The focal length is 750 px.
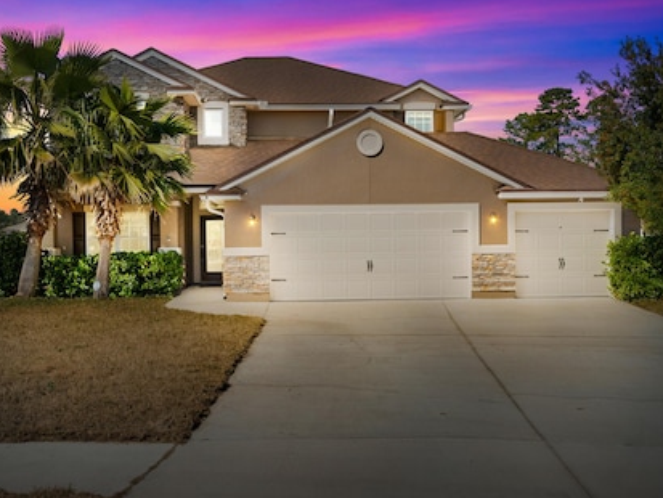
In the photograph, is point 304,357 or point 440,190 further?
point 440,190

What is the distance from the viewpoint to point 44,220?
60.0 feet

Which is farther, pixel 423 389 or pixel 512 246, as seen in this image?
pixel 512 246

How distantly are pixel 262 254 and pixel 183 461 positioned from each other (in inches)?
469

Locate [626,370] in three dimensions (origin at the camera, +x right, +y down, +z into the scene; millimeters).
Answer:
(3999, 1644, 10334)

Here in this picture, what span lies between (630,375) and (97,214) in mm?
12998

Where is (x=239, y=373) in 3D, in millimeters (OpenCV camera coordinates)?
(-1237, 1678, 10047)

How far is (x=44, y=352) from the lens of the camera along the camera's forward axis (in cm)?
1105

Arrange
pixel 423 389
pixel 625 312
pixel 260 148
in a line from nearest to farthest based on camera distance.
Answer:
pixel 423 389 < pixel 625 312 < pixel 260 148

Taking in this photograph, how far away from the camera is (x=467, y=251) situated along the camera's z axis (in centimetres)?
1827

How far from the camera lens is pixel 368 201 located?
18.0 metres

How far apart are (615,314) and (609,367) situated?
5.56 meters

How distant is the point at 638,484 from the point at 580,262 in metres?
13.5

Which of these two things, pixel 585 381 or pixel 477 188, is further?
pixel 477 188

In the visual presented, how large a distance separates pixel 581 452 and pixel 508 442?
2.11ft

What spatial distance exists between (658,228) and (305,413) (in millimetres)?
11748

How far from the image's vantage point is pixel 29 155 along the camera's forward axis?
17329 mm

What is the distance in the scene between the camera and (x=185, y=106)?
2297 centimetres

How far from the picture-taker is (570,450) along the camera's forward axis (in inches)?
265

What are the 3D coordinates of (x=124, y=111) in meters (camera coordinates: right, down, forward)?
(-4.96, -3.29, 17.72)

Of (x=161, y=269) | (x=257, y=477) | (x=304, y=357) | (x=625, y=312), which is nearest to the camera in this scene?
(x=257, y=477)

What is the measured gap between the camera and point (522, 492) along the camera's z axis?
222 inches

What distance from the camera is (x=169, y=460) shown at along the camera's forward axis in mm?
6326
